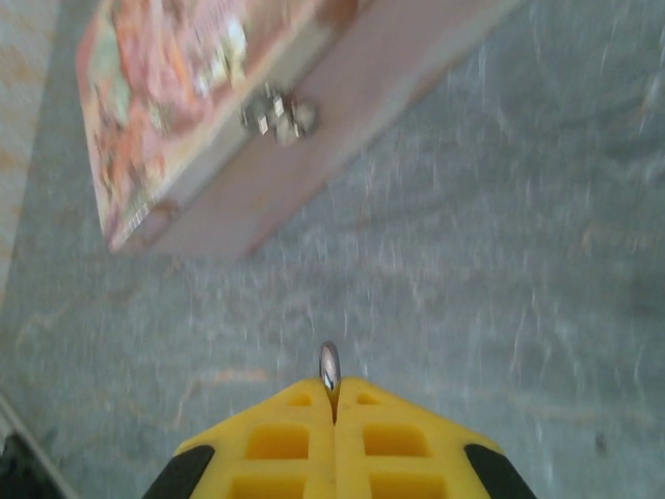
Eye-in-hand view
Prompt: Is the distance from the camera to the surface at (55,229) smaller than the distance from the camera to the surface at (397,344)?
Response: No

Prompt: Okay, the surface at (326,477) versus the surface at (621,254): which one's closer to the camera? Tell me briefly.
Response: The surface at (326,477) is closer.

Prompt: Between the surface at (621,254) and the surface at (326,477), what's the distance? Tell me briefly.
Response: Around 14.5 centimetres, point to point.

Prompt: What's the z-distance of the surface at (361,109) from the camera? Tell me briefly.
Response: The depth is 19.8 centimetres.

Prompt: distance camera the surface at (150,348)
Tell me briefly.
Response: 33.8 centimetres, roughly.

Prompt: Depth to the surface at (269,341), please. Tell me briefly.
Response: Roughly 25.4 centimetres.

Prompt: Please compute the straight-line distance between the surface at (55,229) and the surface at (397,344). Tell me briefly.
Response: Roughly 49.6 centimetres in a straight line.

